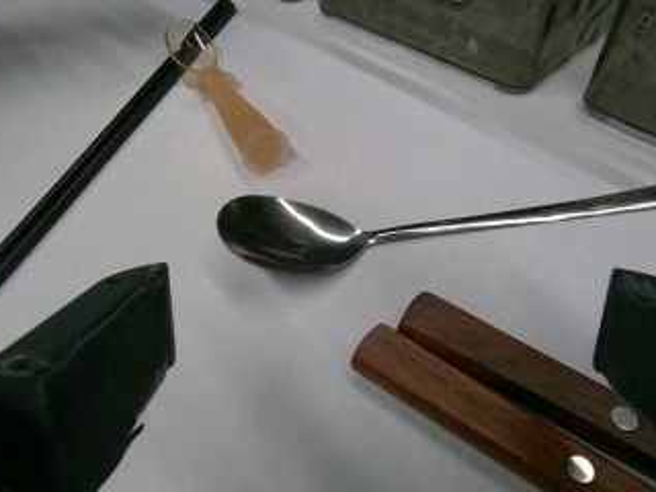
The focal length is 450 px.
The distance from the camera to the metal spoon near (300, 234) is 152 mm.
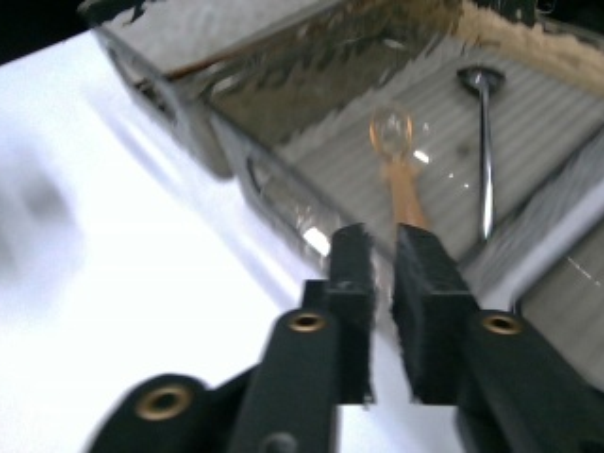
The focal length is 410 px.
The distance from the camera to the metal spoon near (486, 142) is 262 mm.
